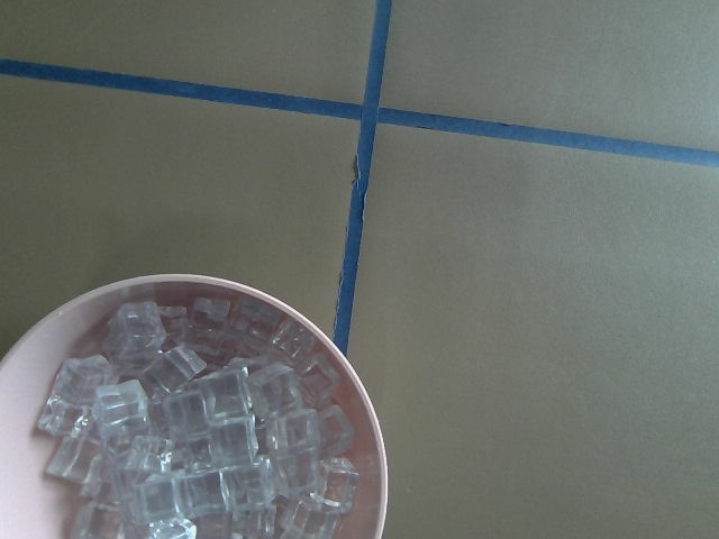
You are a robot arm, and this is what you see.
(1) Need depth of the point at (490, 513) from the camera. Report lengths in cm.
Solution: 34.9 cm
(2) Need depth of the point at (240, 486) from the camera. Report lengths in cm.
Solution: 28.2 cm
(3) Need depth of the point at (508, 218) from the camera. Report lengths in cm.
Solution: 34.9 cm
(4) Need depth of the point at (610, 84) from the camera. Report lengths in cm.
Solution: 35.0 cm
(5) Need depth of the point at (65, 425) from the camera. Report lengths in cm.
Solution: 28.7 cm
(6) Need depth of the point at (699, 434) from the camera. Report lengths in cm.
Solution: 35.3 cm
